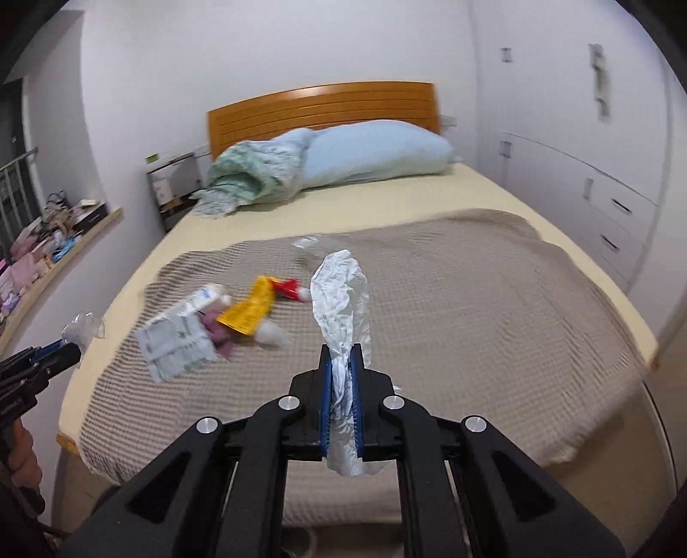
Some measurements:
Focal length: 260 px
Query: The red wrapper at (288, 286) and pixel (244, 76): distance, in feet?
Result: Taking depth into account, the red wrapper at (288, 286) and pixel (244, 76) are 6 ft apart.
Query: The bedside stand at (171, 189) and the yellow packet at (247, 313): distance, in feet?
Result: Taking depth into account, the bedside stand at (171, 189) and the yellow packet at (247, 313) are 5 ft apart.
Query: The wooden headboard at (322, 109) and the bundled green quilt at (251, 178): distance, in feet?
Result: Taking depth into account, the wooden headboard at (322, 109) and the bundled green quilt at (251, 178) are 3 ft apart.
Query: The checked blanket at (451, 309) and pixel (491, 120): distance, in feet?
Result: Taking depth into account, the checked blanket at (451, 309) and pixel (491, 120) are 6 ft apart.
Query: The blue pillow at (373, 153) and the printed paper sheet at (176, 343): distance, in feet?
Result: Taking depth into account, the blue pillow at (373, 153) and the printed paper sheet at (176, 343) are 4 ft apart.
Query: The milk carton at (201, 302) and pixel (201, 186): distance, in feet?
Result: Taking depth into account, the milk carton at (201, 302) and pixel (201, 186) are 6 ft apart.
Query: How far is pixel (507, 226) away from pixel (252, 135), in feet?
Result: The estimated distance from pixel (252, 135) to pixel (507, 226) is 6 ft.
